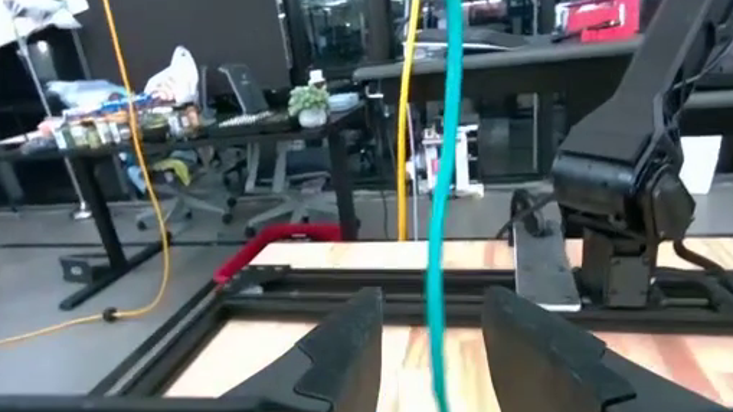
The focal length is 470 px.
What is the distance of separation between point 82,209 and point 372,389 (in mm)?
4595

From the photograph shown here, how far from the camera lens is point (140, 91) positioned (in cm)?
344.9

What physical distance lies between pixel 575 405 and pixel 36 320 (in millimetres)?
2766

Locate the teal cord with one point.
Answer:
(438, 211)

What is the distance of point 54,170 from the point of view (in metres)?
4.093

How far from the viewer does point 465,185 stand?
3044 mm

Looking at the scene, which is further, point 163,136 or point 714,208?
point 714,208

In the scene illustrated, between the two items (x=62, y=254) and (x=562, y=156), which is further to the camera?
(x=62, y=254)

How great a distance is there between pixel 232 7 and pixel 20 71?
6.088 ft

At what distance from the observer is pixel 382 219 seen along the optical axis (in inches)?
107.83

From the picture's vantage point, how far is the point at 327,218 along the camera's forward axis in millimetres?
2697

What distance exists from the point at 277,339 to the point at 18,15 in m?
4.047

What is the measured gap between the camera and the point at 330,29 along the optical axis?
11.102 feet

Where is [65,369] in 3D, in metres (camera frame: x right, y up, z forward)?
(-1.181, -0.642, 1.816)

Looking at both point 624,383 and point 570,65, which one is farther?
point 570,65

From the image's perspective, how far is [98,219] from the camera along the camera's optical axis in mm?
2545

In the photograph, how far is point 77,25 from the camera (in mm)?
3444

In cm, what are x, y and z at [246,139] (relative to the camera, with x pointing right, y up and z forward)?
(-43.6, 24.3, 173.0)
